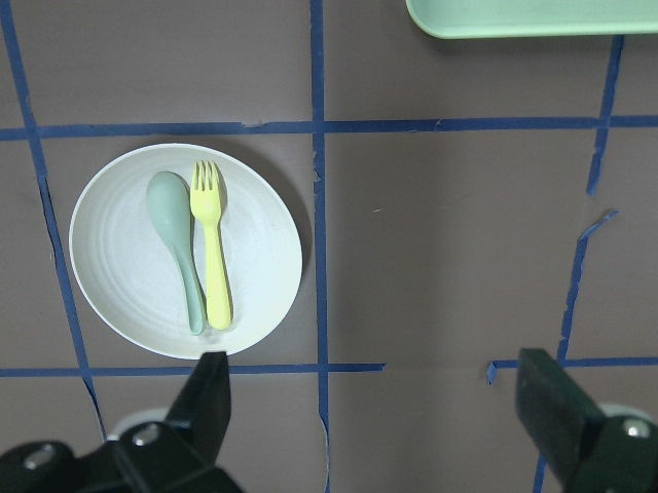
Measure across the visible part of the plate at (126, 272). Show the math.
Actual size ≈ 19.3 cm
Opposite edges: (72, 266), (297, 234)
Size in the image = √((297 - 72)² + (266 - 234)²) = 227 px
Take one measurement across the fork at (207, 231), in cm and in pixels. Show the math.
Actual size ≈ 15.2 cm
Opposite edges: (201, 161), (217, 328)
Size in the image = √((217 - 201)² + (328 - 161)²) = 168 px
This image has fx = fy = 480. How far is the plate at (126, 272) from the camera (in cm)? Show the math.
Distance from the camera = focal length · actual size / size in the image = 480 · 19.3 / 227 = 40.8 cm
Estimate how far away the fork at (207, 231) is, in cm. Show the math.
Distance from the camera = focal length · actual size / size in the image = 480 · 15.2 / 168 = 43.4 cm
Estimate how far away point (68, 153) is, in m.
0.40
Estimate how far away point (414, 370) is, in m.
0.48
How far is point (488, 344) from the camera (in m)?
0.47
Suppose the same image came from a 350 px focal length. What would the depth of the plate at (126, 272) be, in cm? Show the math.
Distance from the camera = focal length · actual size / size in the image = 350 · 19.3 / 227 = 29.8 cm
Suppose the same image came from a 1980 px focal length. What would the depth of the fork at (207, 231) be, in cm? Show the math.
Distance from the camera = focal length · actual size / size in the image = 1980 · 15.2 / 168 = 179.1 cm
